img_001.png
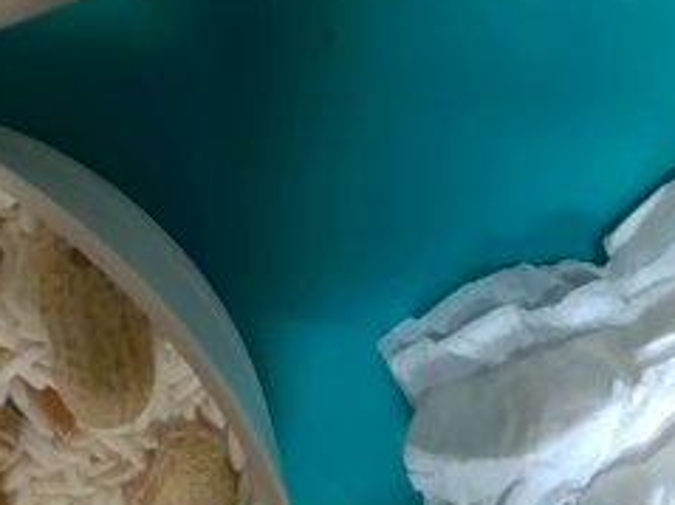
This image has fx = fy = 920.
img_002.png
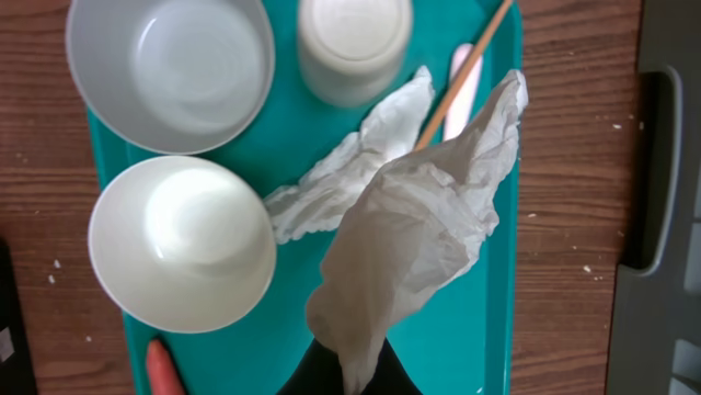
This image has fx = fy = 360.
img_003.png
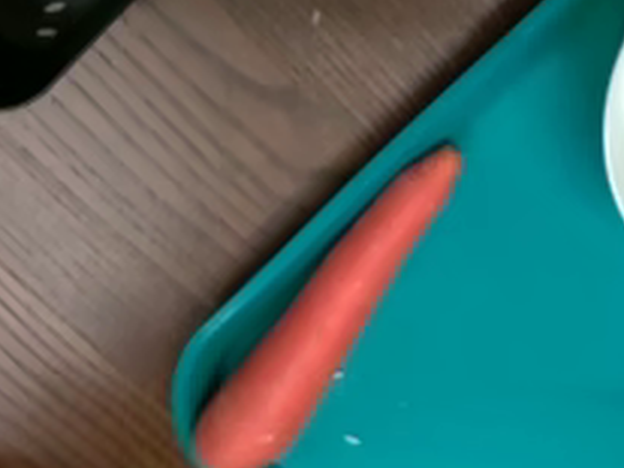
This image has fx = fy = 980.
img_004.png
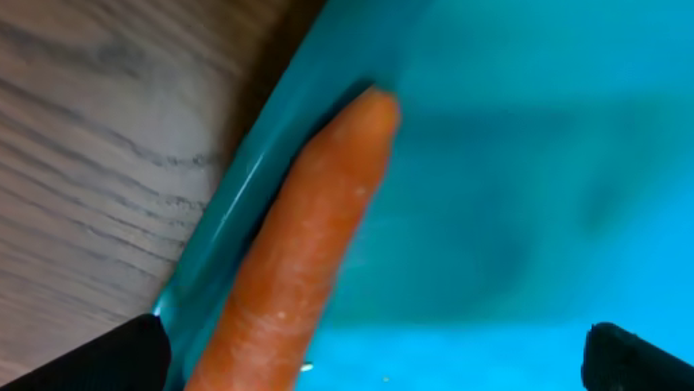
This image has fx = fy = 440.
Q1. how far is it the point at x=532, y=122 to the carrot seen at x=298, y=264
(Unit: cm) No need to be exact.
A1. 6

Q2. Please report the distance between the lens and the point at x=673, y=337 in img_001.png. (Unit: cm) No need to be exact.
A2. 11

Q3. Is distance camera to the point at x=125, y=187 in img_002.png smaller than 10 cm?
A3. Nope

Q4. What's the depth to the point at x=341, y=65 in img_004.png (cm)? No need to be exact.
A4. 8

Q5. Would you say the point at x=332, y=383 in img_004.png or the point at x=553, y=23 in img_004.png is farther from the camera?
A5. point at x=332, y=383 in img_004.png

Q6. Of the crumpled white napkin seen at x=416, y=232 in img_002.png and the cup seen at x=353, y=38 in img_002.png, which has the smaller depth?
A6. crumpled white napkin

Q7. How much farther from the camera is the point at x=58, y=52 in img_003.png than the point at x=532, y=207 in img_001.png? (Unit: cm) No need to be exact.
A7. 19

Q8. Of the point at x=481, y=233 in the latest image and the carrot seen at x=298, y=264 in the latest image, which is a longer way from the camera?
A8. point at x=481, y=233 in the latest image

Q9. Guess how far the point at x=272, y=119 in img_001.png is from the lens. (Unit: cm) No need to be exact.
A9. 11

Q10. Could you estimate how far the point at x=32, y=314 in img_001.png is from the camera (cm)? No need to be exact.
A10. 11

